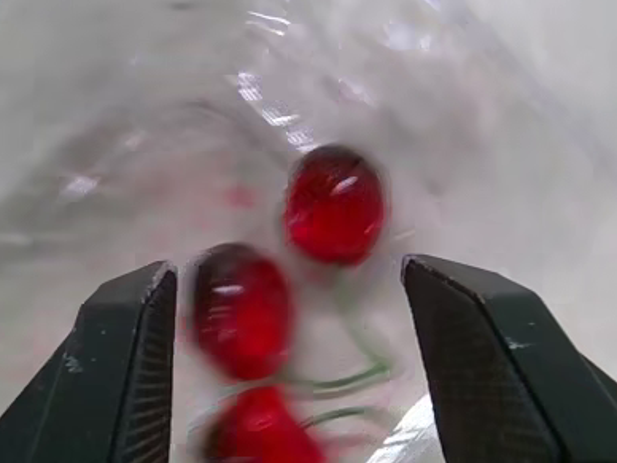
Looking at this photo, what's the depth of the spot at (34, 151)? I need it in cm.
16.6 cm
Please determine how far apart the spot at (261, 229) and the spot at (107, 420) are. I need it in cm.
11.7 cm
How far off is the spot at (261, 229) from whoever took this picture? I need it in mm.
176 mm
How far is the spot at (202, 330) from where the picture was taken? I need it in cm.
15.5 cm
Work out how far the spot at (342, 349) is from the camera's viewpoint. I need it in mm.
174 mm
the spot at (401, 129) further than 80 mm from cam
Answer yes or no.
Yes
